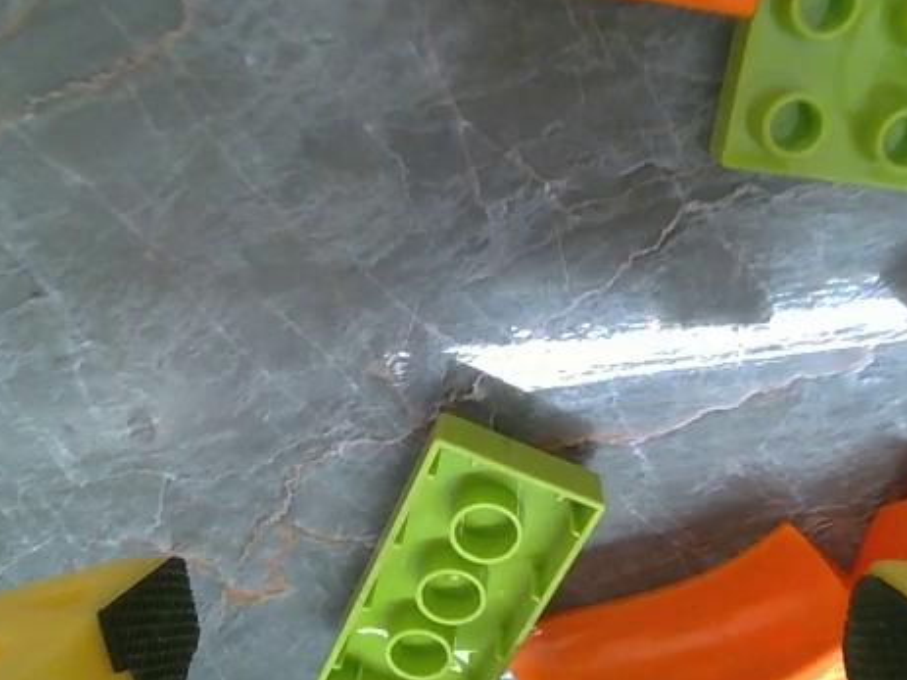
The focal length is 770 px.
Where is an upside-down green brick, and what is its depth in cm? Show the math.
Pixel: (461, 573)
Endpoints: (376, 546), (536, 621)
Span in the image = sqrt((536 - 376)**2 + (621 - 546)**2) = 177 px
Actual span ~ 3.3 cm
Distance = focal length * actual span / span in the image = 770 * 3.3 / 177 = 14.4 cm
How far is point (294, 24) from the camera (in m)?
0.116
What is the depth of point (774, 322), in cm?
13.2
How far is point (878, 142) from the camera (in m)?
0.106
